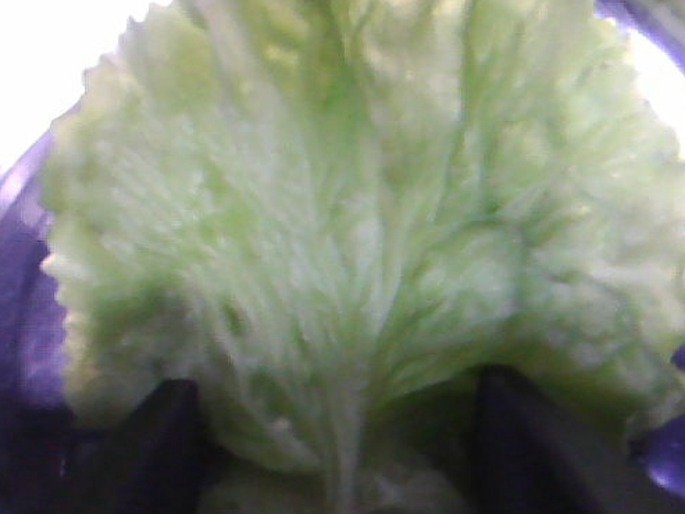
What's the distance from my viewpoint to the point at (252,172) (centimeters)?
10.2
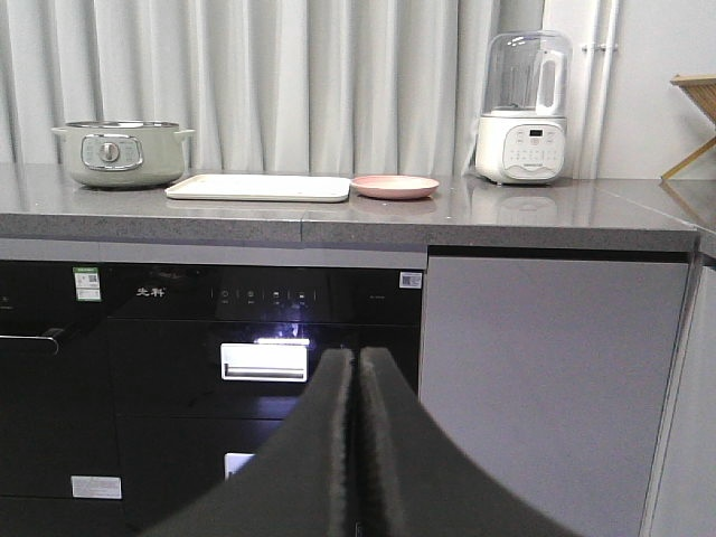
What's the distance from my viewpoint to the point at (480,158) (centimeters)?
146.6
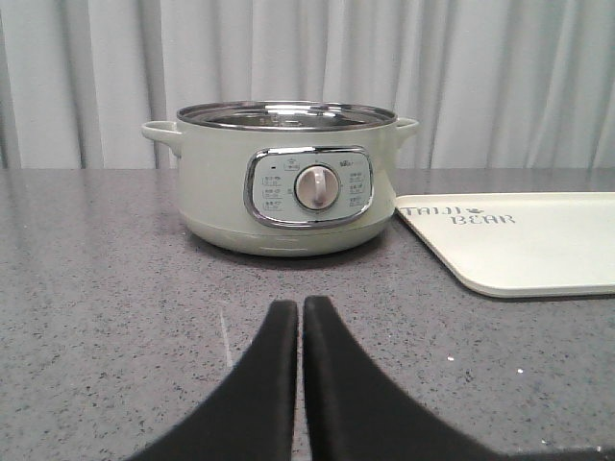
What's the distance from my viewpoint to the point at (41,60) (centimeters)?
78.1
